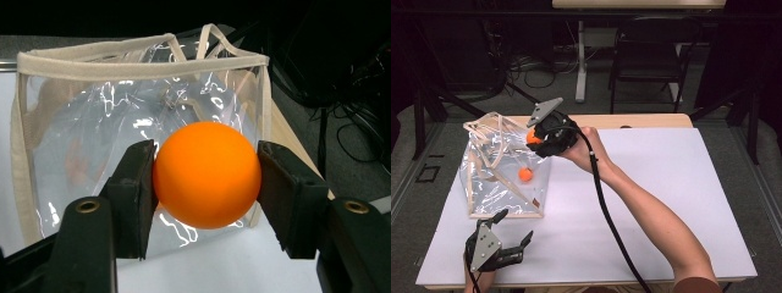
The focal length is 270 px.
1. whats closer to the camera the spot at pixel (333,217) or the bag at (139,122)
spot at pixel (333,217)
2. At what distance from the camera does the spot at pixel (303,197) appear (centimeters)? No need to be exact. Number only.
7
3. The spot at pixel (78,70) is how far from the camera (centimeters)? No need to be exact. Number only.
15
